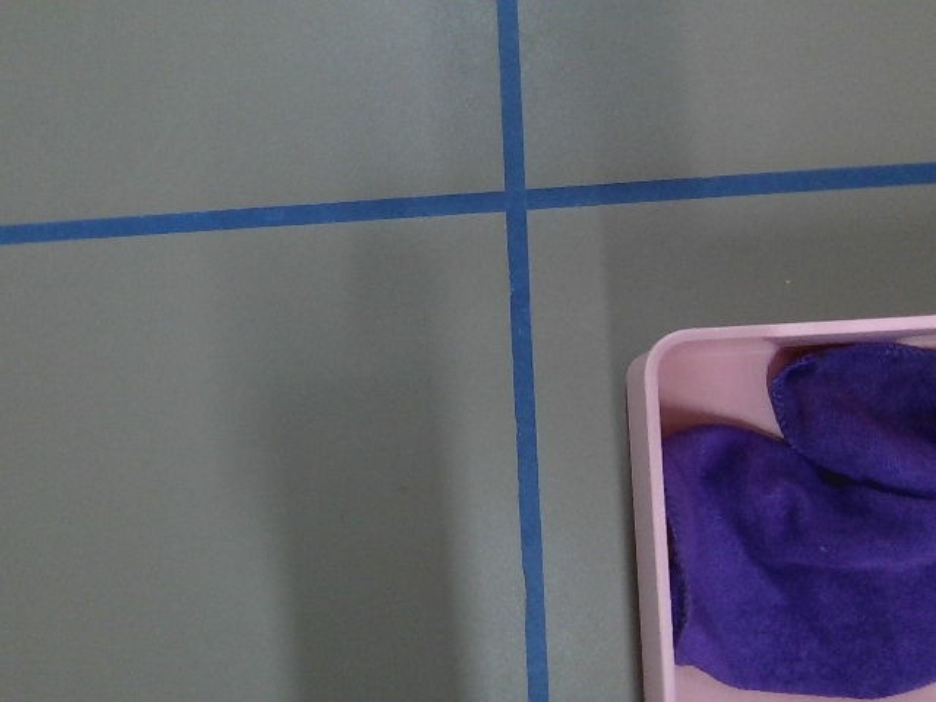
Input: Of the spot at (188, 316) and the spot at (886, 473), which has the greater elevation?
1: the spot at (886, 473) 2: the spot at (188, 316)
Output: 1
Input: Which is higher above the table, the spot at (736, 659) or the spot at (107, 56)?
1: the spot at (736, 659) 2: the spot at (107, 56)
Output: 1
